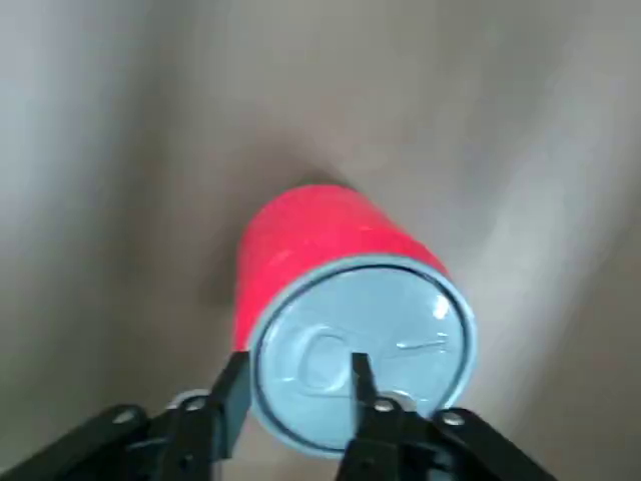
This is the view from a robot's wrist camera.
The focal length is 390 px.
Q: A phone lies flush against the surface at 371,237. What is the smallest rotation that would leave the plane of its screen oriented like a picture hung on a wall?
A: Approximately 9°.
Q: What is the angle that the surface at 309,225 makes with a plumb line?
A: Approximately 2°.
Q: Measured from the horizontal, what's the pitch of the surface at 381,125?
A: Approximately 0°.
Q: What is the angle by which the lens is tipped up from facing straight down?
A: Approximately 20°.
